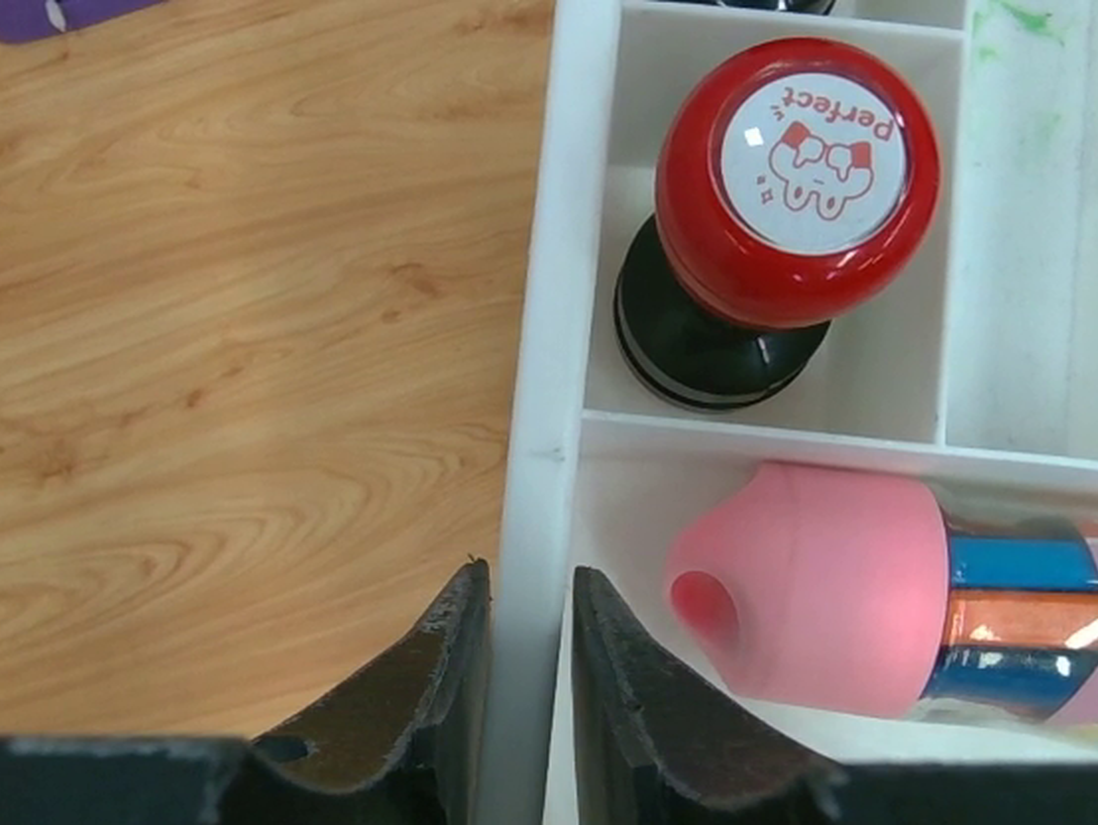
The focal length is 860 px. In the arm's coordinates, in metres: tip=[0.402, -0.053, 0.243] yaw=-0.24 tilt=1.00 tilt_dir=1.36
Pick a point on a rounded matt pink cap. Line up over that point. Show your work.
Rounded matt pink cap: pixel (813, 588)
Going straight down, the gripper lands at: (530, 583)
Error right in the picture ≈ 0.045 m
Error up in the picture ≈ 0.000 m
Picture right, in the arm's axes = (cos(yaw), sin(yaw)) = (cos(-0.24), sin(-0.24)) = (0.971, -0.238)
Picture up, in the arm's axes = (-sin(yaw), cos(yaw)) = (0.238, 0.971)
Move = error right * picture right + error up * picture up = 0.045 * (0.971, -0.238) + 0.000 * (0.238, 0.971) = (0.044, -0.011) m
Goal = tip + move = (0.402, -0.053) + (0.044, -0.011) = (0.446, -0.064) m
Distance to move = sqrt(0.044^2 + (-0.011)^2) = 0.045 m
Already lined up (within 0.02 m)? 0.045 >= 0.02, so no
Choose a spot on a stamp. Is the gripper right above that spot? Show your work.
Stamp: pixel (797, 179)
Going straight down, the gripper lands at: (530, 583)
Error right in the picture ≈ 0.034 m
Error up in the picture ≈ 0.050 m
Picture right, in the arm's axes = (cos(yaw), sin(yaw)) = (cos(-0.24), sin(-0.24)) = (0.971, -0.238)
Picture up, in the arm's axes = (-sin(yaw), cos(yaw)) = (0.238, 0.971)
Move = error right * picture right + error up * picture up = 0.034 * (0.971, -0.238) + 0.050 * (0.238, 0.971) = (0.045, 0.040) m
Goal = tip + move = (0.402, -0.053) + (0.045, 0.040) = (0.447, -0.013) m
Distance to move = sqrt(0.045^2 + 0.040^2) = 0.060 m
Lined up (within 0.02 m)? 0.060 >= 0.02, so no
